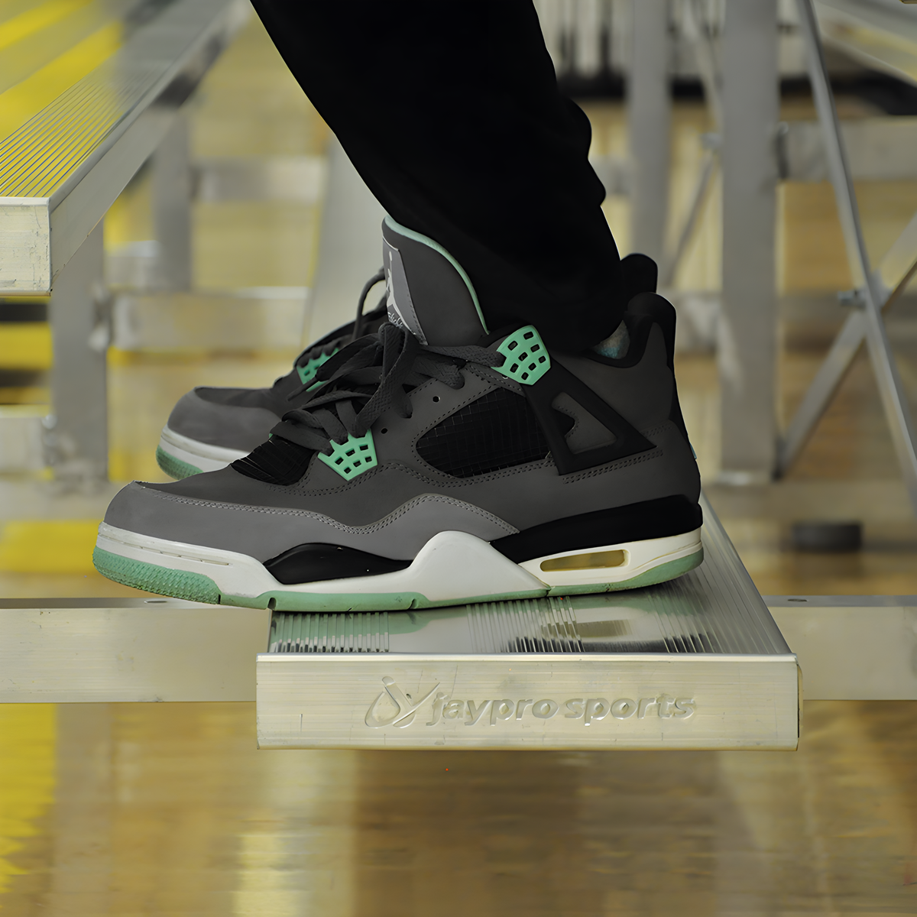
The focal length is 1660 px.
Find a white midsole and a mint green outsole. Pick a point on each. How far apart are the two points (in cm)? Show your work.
White midsole: pixel (417, 578), depth ~ 82.2 cm
Mint green outsole: pixel (340, 602), depth ~ 82.3 cm
Offset across the image ~ 4.0 cm
Depth offset = 82.3 - 82.2 = 0.1 cm
Straight-line distance = sqrt(offset across the image**2 + depth offset**2) = sqrt(4.0**2 + 0.1**2) = 4.0 cm
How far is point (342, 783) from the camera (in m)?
1.09
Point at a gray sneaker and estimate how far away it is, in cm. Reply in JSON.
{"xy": [439, 471], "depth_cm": 84.3}
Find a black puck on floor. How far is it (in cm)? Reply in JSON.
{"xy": [827, 536], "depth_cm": 155.1}
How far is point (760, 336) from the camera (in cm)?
164.5
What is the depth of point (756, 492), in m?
1.65
